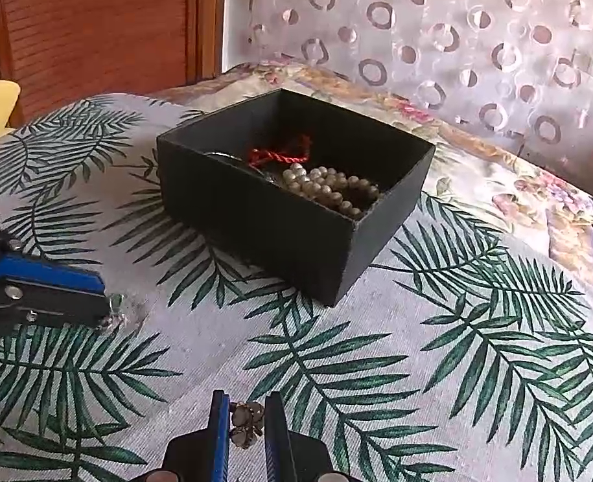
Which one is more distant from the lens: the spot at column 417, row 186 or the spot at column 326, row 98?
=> The spot at column 326, row 98
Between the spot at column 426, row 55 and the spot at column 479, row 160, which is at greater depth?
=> The spot at column 426, row 55
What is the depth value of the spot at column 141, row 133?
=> Approximately 34.4cm
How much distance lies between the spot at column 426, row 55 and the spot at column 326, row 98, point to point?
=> Approximately 89.1cm
